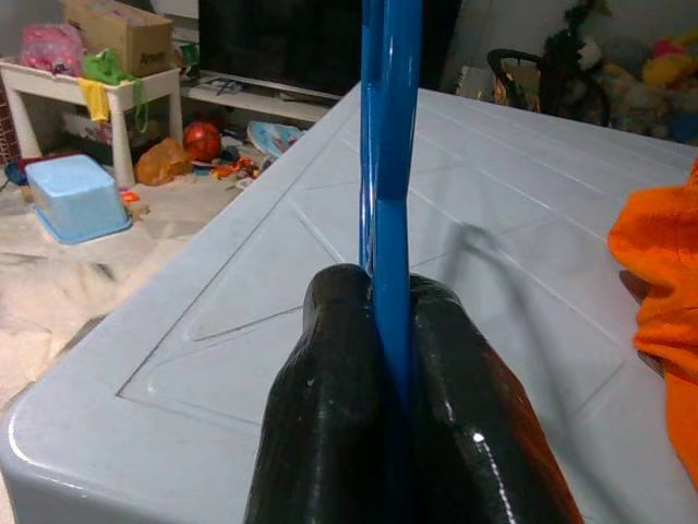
Query: What's the spatial distance between the spot at pixel 287,243 and the spot at pixel 408,141?
[A] 0.109 metres
[B] 0.193 metres
Result: [B]
Query: Estimate how far from the lens the spot at pixel 287,243 is.
[A] 0.268 metres
[B] 0.133 metres
Result: [A]
Query: What distance is the spot at pixel 411,340 from the camera at?
[A] 0.073 metres
[B] 0.043 metres
[C] 0.123 metres
Result: [A]
Query: Which is more close to camera, the spot at pixel 664,206 or the spot at pixel 220,428?
[A] the spot at pixel 220,428
[B] the spot at pixel 664,206
Result: [A]
Query: I want to know how far the spot at pixel 171,301 is from the spot at pixel 293,164.
[A] 0.204 metres
[B] 0.439 metres
[C] 0.942 metres
Result: [A]
Query: Using depth, how far is the spot at pixel 664,206 from the spot at pixel 411,340?
[A] 0.143 metres
[B] 0.266 metres
Result: [B]
Query: Can you tell how far the spot at pixel 171,301 is from the camera?
[A] 0.105 metres
[B] 0.075 metres
[C] 0.206 metres
[D] 0.147 metres
Result: [C]
Query: Depth check: which is nearer the camera, the spot at pixel 408,141 or the spot at pixel 293,164?
[A] the spot at pixel 293,164
[B] the spot at pixel 408,141
Result: [B]
